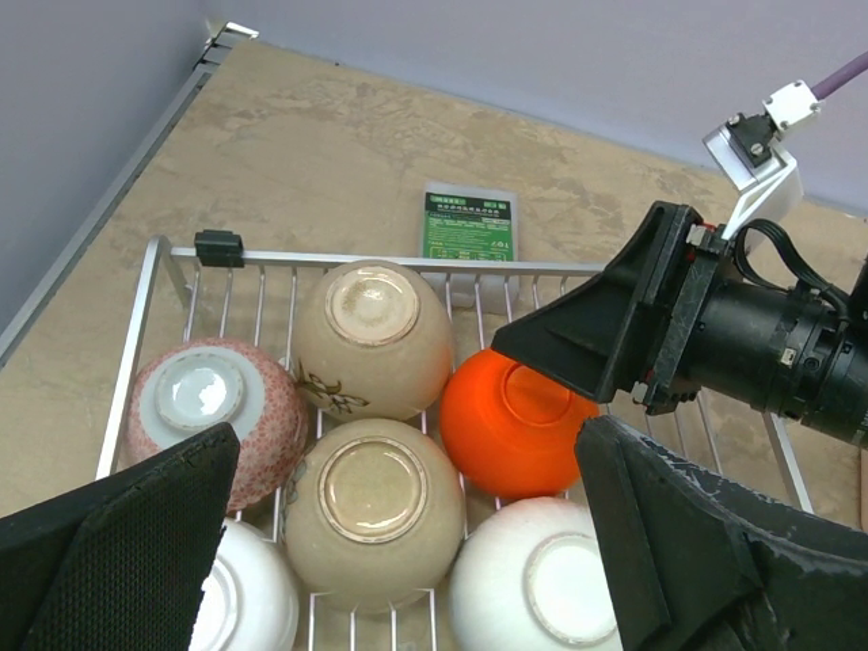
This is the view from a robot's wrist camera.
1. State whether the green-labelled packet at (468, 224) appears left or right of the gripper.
Right
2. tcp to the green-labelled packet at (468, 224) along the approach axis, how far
31.6 cm
